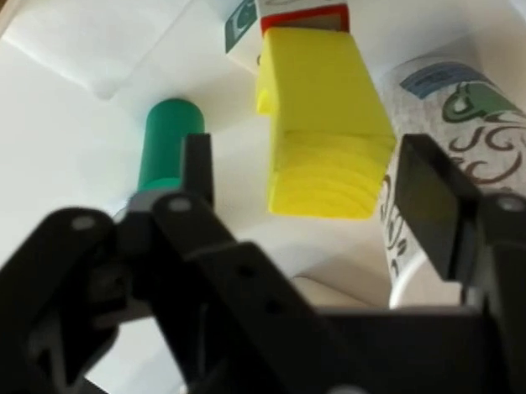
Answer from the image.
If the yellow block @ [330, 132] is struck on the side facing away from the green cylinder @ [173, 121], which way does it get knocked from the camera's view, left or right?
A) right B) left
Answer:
B
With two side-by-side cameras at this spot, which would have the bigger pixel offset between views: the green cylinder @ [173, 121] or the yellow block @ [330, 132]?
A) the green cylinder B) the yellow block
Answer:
B
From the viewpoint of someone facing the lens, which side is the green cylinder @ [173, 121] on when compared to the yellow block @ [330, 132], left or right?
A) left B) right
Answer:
B
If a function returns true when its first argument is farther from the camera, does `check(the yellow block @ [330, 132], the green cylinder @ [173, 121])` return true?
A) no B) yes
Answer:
A
